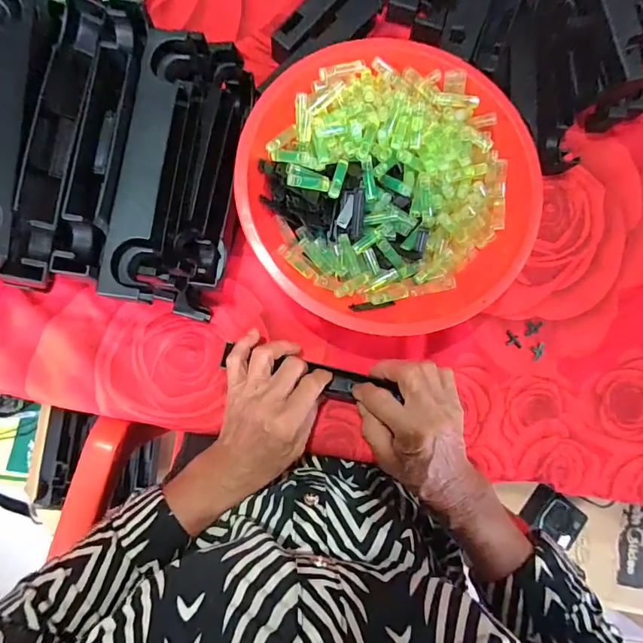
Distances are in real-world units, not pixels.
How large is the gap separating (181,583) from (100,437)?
0.235 metres

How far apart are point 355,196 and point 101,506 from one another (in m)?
0.373

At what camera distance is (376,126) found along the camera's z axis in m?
0.371

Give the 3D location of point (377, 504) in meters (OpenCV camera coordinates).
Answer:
(0.049, 0.160, 0.367)

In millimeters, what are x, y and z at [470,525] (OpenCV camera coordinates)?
(120, 164, 338)

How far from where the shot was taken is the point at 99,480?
1.311ft

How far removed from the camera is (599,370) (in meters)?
0.428

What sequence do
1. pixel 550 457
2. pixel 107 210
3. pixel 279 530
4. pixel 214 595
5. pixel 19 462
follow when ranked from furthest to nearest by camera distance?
1. pixel 19 462
2. pixel 550 457
3. pixel 279 530
4. pixel 107 210
5. pixel 214 595

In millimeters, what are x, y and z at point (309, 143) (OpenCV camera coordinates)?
(-11, -158, 372)

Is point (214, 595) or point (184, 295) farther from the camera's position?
point (184, 295)

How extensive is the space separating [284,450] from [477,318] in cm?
22.3

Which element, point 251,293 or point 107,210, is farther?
point 251,293

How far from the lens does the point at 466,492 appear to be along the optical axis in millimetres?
343

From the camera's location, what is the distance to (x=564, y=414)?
41.8 cm

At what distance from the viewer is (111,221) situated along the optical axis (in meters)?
0.281

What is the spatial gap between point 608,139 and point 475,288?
26.5 cm

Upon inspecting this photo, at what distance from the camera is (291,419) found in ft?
1.056

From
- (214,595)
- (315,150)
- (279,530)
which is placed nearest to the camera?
(214,595)

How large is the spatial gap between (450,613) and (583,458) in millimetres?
265

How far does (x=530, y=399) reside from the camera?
405mm

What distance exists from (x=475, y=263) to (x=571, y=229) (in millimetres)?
146

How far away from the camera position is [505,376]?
1.329 ft

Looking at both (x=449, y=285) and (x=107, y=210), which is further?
(x=449, y=285)
